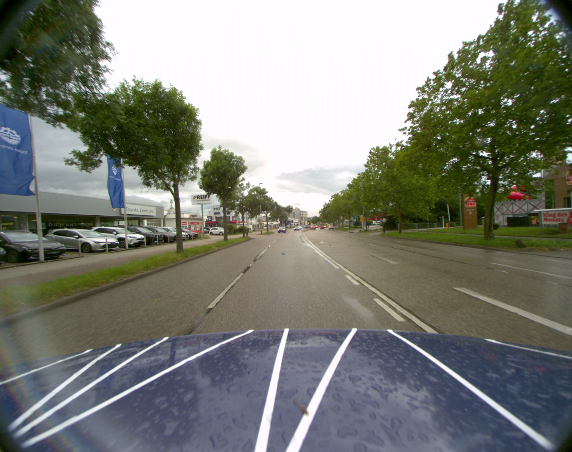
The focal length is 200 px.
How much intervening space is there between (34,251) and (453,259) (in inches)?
774

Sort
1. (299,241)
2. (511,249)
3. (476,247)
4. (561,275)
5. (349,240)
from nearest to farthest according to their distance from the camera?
1. (561,275)
2. (511,249)
3. (476,247)
4. (349,240)
5. (299,241)

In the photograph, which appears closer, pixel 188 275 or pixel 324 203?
pixel 188 275

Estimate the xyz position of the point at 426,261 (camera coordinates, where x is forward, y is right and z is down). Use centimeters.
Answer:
(862, 597, 142)

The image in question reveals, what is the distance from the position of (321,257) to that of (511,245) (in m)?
10.2

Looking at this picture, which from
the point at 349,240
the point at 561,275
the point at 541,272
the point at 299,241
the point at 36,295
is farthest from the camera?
the point at 299,241

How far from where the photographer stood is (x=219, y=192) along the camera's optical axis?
60.7 ft

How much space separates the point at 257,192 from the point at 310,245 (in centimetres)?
1072

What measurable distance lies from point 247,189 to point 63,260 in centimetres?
1784

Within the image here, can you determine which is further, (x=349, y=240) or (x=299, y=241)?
(x=299, y=241)

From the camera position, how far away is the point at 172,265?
8630mm

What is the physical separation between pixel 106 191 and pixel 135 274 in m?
9.95

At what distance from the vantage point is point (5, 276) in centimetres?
741

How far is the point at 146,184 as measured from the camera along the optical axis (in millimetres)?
10568

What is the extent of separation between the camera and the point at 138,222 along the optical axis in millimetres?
24116

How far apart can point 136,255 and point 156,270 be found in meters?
6.76

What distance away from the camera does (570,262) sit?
302 inches

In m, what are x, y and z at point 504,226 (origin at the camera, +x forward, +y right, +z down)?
(21.95, 23.74, -0.18)

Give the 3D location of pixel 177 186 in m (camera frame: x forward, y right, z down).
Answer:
(12.63, -6.91, -2.64)

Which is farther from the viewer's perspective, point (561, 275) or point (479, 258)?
point (479, 258)

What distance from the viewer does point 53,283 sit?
639 cm

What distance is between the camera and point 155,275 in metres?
7.30

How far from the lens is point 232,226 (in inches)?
1565
